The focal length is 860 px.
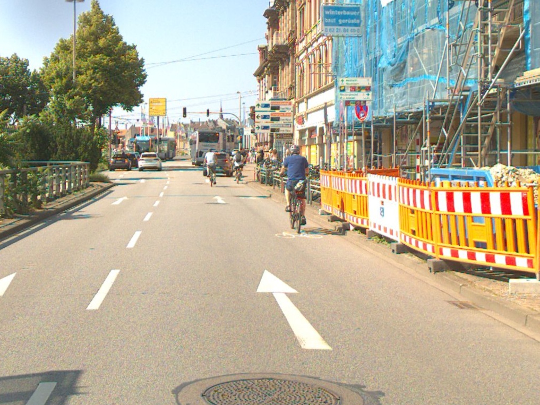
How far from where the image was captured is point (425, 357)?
22.3 feet

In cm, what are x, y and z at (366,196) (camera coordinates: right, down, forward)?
(182, -11, 1643)

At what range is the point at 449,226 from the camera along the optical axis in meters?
13.3

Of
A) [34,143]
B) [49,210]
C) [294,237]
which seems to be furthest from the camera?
[34,143]

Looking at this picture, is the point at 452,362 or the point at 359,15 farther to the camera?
the point at 359,15

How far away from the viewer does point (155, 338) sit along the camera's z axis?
7.28 m

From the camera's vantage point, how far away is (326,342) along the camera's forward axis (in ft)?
24.0

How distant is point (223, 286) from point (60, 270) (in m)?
2.66

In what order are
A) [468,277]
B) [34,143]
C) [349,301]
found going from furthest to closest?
[34,143], [468,277], [349,301]

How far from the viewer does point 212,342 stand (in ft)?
24.0

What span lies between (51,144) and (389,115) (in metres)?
22.6

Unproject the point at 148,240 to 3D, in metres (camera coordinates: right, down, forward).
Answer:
(-2.25, 0.67, 15.84)

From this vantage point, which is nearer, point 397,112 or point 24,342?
point 24,342

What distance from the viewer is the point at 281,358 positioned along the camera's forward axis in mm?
6706

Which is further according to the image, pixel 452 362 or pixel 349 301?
pixel 349 301

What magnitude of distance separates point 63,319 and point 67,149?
36627 millimetres

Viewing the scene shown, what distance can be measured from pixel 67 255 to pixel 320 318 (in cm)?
639

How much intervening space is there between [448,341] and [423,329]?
0.53m

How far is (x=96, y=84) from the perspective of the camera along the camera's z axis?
6831cm

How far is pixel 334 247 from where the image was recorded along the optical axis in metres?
15.5

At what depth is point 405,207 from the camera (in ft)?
44.4

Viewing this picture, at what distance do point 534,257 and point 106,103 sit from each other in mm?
64869

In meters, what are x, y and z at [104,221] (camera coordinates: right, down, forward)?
(-4.03, 0.45, 20.73)
